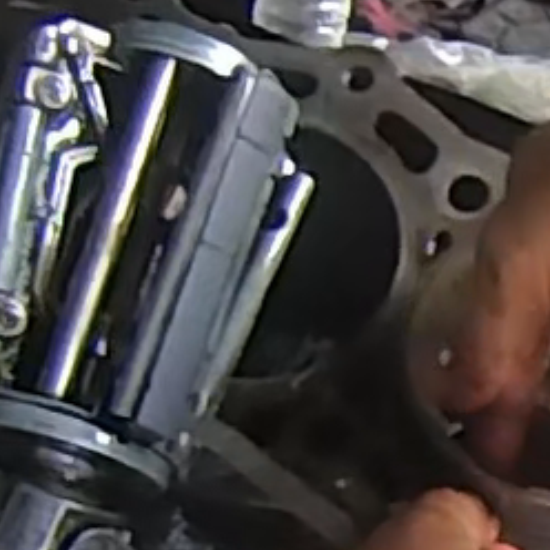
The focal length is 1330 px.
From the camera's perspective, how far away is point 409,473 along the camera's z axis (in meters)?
0.390

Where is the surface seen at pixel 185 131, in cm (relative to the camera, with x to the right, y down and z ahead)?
(-2.5, -4.1, 39.1)

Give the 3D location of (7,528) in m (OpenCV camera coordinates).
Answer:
(-0.069, 0.066, 0.347)

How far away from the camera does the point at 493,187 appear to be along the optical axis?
0.438 meters

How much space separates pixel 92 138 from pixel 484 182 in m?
0.131

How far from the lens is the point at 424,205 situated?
435 mm

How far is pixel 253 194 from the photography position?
36.4 centimetres

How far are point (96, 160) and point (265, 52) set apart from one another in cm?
10.0

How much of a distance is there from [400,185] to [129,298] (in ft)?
0.344

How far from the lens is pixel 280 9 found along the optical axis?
89.7 cm

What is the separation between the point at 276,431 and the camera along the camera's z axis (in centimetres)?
40.2

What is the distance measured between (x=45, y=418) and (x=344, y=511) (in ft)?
0.271

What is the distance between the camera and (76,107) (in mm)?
385

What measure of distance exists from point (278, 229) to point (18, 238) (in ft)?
0.277

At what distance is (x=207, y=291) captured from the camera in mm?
355

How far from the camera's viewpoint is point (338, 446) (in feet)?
1.305

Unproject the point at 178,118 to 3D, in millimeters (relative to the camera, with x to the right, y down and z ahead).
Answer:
(-27, -44, 389)

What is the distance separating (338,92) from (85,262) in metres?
0.123
